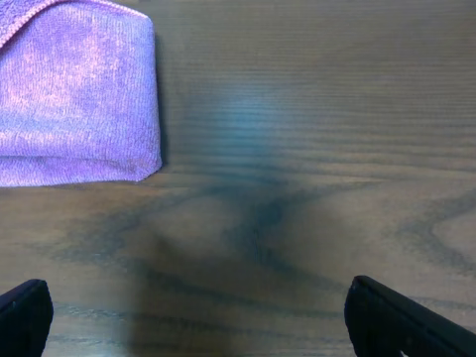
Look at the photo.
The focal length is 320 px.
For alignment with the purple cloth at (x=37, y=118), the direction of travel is left.
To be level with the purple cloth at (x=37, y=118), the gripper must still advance 122 mm.
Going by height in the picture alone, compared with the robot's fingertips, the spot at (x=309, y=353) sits lower.
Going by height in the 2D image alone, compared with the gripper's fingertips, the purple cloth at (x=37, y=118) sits higher.
